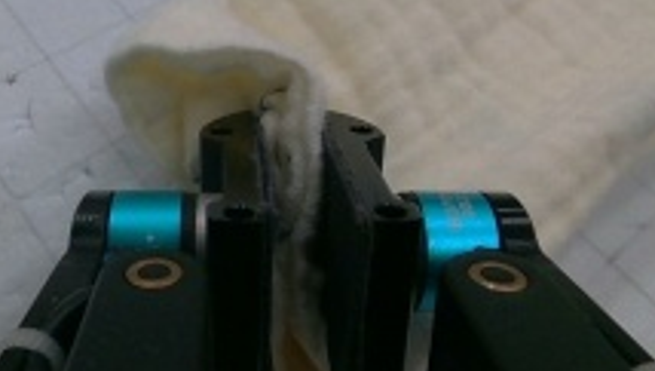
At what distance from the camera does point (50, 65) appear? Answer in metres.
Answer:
0.124 metres.
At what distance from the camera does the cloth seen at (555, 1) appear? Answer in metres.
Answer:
0.144 metres.
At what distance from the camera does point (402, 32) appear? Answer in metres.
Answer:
0.124 metres.
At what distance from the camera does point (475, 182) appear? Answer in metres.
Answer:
0.108 metres.
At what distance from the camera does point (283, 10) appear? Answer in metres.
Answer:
0.119 metres.
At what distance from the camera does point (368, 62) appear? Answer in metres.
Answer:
0.119 metres.
